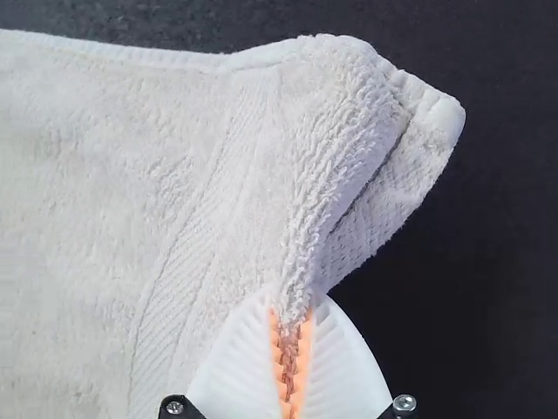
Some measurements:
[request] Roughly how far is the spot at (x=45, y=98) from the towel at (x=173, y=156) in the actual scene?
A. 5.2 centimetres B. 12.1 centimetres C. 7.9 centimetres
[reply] C
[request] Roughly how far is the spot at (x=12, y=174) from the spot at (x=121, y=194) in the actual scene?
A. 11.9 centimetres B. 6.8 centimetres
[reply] B
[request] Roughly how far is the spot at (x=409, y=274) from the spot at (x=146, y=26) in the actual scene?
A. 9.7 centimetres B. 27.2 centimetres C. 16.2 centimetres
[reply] C
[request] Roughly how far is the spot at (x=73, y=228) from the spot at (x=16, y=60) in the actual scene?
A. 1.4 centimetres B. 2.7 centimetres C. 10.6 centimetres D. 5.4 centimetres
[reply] C
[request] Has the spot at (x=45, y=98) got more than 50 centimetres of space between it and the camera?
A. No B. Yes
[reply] A
